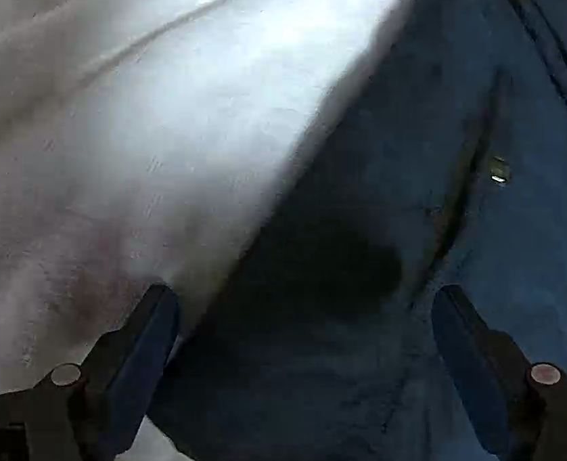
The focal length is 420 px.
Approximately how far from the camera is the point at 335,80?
0.525 feet

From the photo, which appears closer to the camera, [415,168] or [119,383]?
[119,383]

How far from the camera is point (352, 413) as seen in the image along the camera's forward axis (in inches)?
4.86

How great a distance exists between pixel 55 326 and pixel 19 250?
0.075 feet

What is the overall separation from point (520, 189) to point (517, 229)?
0.98 inches

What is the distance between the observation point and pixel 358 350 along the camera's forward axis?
0.128 meters

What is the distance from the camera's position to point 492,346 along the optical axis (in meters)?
0.083

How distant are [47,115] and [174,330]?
0.229 feet

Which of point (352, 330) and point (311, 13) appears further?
point (311, 13)

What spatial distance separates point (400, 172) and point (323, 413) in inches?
3.51

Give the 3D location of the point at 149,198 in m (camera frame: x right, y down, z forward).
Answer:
(-0.039, -0.009, 0.116)

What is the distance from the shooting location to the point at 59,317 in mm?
102

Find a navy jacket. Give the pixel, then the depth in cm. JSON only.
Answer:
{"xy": [406, 191], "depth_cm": 14.9}

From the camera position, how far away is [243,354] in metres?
0.118

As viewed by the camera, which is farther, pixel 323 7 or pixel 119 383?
pixel 323 7

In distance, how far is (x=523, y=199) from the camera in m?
0.191

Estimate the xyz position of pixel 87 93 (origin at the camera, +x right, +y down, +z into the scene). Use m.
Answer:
(-0.058, -0.038, 0.107)

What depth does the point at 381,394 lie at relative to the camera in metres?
0.129
